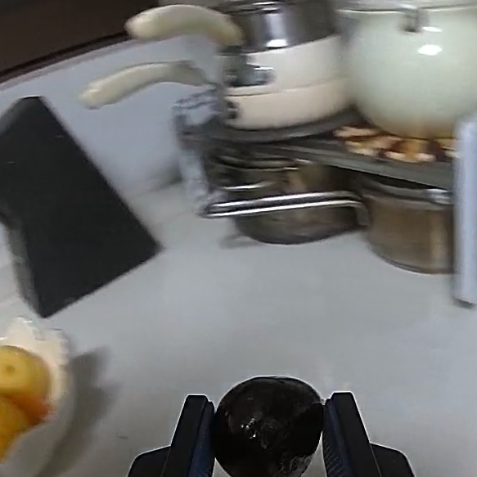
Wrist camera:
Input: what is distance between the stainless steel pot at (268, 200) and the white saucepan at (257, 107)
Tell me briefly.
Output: It's about 100 millimetres.
